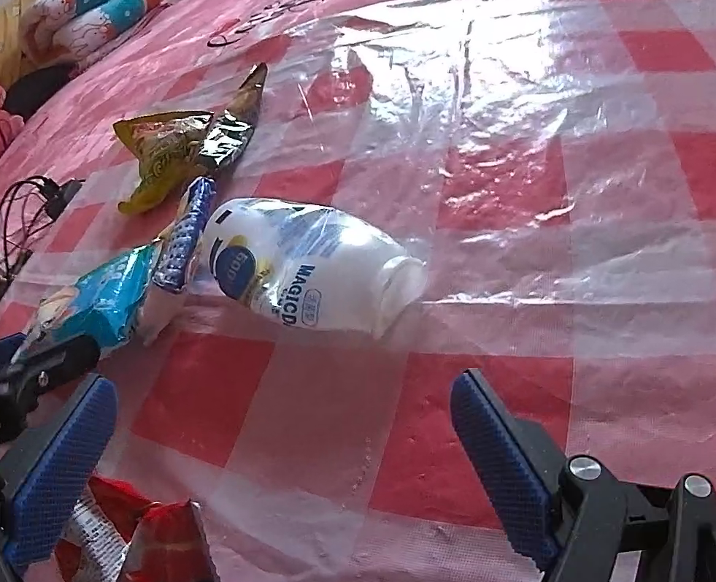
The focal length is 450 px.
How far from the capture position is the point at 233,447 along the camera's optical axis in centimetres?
15.5

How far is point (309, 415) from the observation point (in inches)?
6.05

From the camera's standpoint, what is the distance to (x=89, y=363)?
0.583 feet

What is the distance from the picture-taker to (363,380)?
0.509ft

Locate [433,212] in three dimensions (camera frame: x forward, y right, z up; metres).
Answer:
(0.190, 0.033, 0.033)

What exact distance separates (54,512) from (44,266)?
320 millimetres

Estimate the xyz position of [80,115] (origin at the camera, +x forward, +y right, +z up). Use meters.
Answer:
(0.986, -0.745, 0.475)

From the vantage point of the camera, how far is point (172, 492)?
0.491 ft

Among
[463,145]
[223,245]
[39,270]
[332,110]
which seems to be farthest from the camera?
[39,270]

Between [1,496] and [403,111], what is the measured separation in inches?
9.89

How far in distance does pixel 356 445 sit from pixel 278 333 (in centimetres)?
6.1

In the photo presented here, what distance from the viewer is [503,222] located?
17.2 centimetres

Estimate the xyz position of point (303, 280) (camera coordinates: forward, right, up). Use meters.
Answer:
(0.154, -0.019, 0.004)

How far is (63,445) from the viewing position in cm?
7.5

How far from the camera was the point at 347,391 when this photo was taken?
0.154 metres

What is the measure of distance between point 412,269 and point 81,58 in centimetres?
205.4

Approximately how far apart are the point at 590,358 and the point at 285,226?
4.79 inches

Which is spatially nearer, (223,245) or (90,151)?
(223,245)

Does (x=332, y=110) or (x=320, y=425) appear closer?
(x=320, y=425)

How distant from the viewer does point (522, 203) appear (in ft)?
0.571

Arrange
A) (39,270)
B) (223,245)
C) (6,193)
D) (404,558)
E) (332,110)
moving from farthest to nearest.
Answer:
(6,193), (39,270), (332,110), (223,245), (404,558)

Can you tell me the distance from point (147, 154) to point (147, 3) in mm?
2048

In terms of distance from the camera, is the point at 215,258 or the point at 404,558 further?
the point at 215,258
